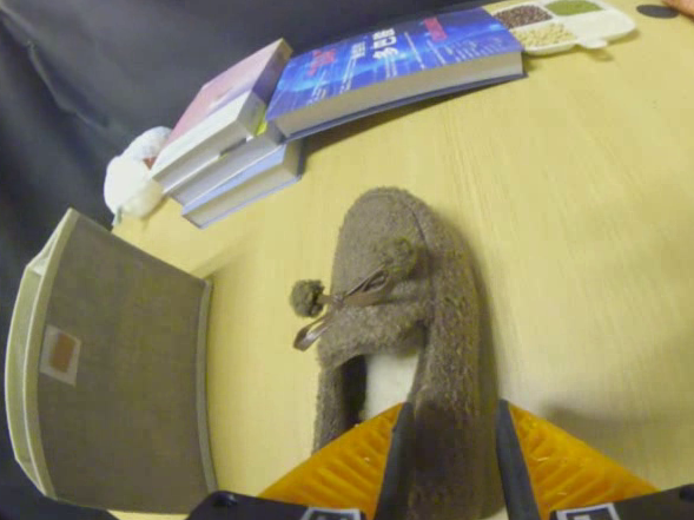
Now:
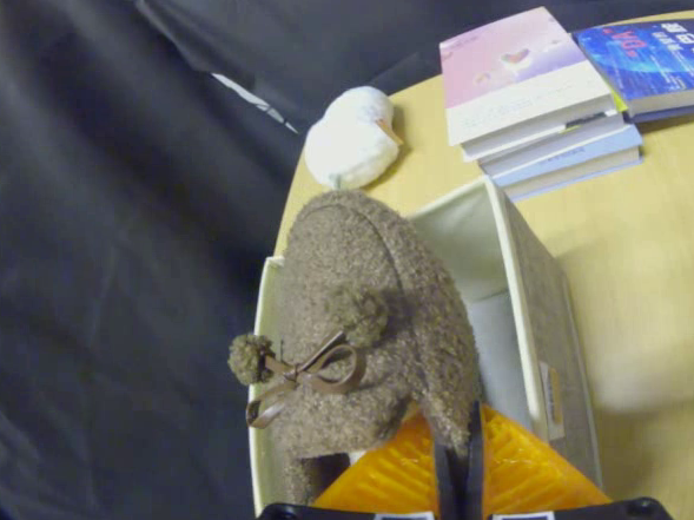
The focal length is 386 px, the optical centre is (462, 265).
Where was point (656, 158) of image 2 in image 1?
[314, 174]
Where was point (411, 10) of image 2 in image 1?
[216, 50]
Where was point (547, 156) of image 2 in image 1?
[215, 185]
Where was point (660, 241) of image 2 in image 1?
[281, 254]
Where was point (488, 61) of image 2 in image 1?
[211, 99]
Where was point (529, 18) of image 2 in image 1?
[261, 53]
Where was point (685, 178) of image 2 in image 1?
[324, 190]
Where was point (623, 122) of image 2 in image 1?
[275, 143]
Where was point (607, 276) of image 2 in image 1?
[238, 288]
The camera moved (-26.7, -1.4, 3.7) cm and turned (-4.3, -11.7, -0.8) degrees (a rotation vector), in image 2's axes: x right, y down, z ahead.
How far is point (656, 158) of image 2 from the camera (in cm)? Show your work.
In image 1: (314, 174)
Lens distortion: too large to triangulate
Depth: about 33.3 cm
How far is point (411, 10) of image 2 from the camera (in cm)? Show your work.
In image 1: (216, 50)
Lens distortion: too large to triangulate
Depth: about 52.6 cm
